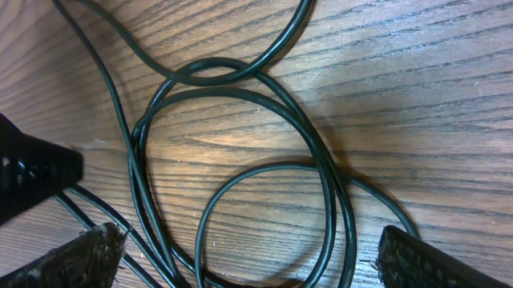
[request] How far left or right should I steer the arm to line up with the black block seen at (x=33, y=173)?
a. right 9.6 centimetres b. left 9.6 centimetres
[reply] b. left 9.6 centimetres
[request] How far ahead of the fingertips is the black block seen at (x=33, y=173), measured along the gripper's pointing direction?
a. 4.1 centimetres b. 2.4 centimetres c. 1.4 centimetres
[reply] b. 2.4 centimetres
